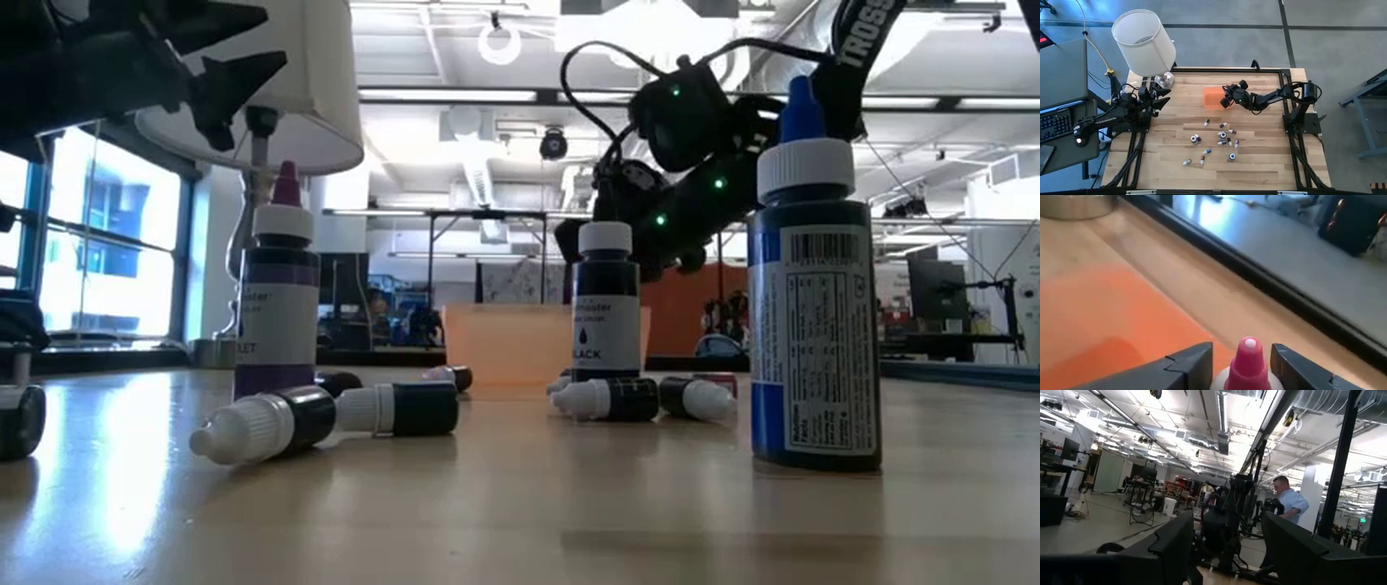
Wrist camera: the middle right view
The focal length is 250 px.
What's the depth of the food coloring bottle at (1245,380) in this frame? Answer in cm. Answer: ~7.3 cm
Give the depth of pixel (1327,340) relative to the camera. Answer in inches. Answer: ~10.0 in
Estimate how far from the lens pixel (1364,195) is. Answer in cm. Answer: ~222.1 cm
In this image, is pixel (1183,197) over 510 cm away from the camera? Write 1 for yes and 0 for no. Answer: 0
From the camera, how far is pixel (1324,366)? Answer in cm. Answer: ~22.9 cm
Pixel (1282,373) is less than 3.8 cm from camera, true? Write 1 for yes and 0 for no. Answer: 0
